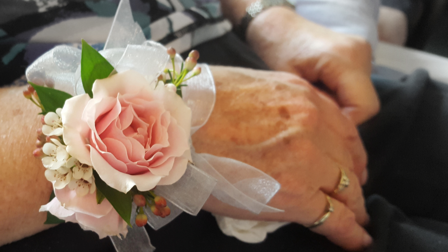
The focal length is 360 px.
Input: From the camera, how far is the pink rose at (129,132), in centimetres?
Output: ~14.5 centimetres.
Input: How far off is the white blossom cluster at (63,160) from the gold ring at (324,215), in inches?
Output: ~5.9 inches.
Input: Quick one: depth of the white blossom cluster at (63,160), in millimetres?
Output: ~140 millimetres.
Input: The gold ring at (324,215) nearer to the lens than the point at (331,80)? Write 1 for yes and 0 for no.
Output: 1
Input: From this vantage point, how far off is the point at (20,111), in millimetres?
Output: ~185 millimetres.
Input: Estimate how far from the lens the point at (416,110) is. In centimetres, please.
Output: ~28.7 centimetres.
